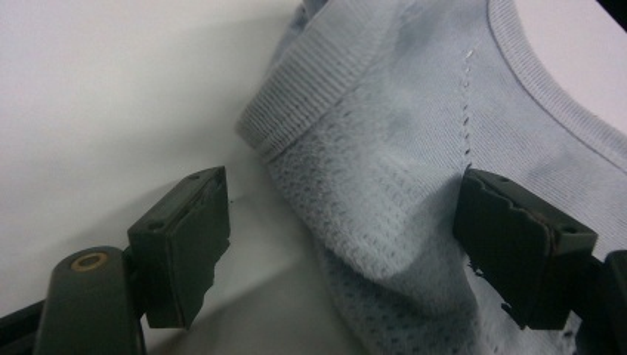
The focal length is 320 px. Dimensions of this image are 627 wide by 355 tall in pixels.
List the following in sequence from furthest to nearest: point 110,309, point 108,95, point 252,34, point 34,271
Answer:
point 252,34 → point 108,95 → point 34,271 → point 110,309

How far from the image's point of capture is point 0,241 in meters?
0.083

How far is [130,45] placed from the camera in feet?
0.390

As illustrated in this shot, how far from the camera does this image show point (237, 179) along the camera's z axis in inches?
4.37

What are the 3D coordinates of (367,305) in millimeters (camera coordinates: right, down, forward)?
(15, 35, 88)

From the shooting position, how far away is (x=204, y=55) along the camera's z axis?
0.419 ft

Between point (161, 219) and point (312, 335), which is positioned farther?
point (312, 335)

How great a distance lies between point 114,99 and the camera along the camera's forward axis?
108 millimetres

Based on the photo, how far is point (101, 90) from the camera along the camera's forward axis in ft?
0.354

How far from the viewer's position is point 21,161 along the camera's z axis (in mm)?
92

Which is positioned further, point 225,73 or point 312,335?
point 225,73

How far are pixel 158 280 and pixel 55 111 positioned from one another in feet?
0.246

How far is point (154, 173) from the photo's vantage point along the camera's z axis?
10.3 centimetres

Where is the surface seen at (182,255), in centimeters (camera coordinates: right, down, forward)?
(-2.7, 1.6, 6.6)

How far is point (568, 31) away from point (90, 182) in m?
0.324

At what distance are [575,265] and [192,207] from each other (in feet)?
0.271

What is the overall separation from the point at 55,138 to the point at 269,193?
2.67 inches
